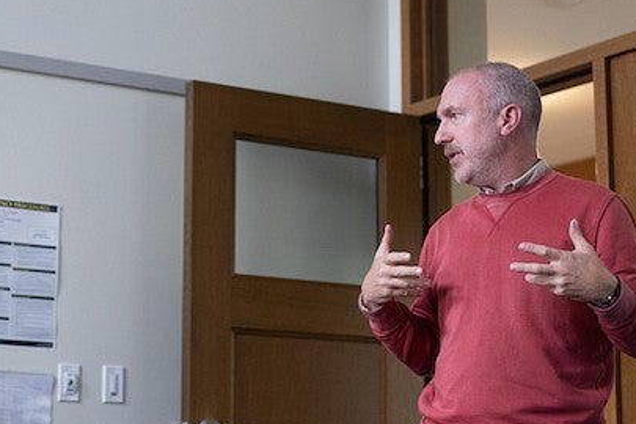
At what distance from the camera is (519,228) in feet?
7.77

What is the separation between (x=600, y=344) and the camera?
2.35 m

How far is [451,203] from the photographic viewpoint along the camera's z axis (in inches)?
191

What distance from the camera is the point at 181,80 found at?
14.5 ft

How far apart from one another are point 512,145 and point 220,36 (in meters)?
2.23

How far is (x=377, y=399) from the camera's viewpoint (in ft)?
14.5

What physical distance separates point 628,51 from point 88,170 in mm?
1605

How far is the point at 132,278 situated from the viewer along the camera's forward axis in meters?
4.24

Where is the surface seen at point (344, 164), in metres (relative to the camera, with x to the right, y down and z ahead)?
(0.09, -0.16, 4.62)

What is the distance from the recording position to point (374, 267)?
93.6 inches

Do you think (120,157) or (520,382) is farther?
(120,157)

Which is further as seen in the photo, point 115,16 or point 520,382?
point 115,16

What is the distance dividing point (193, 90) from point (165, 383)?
895 millimetres

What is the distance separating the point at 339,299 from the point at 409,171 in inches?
19.9

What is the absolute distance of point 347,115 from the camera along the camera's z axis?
14.7 ft

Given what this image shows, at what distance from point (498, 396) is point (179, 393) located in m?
2.13

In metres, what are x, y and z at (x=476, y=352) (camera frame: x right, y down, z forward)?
(0.26, 0.23, 2.34)

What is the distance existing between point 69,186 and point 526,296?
2.14 m

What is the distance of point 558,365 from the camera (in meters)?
2.29

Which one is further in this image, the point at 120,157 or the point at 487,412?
the point at 120,157

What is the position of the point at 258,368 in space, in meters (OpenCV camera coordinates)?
(-0.18, 0.46, 4.14)
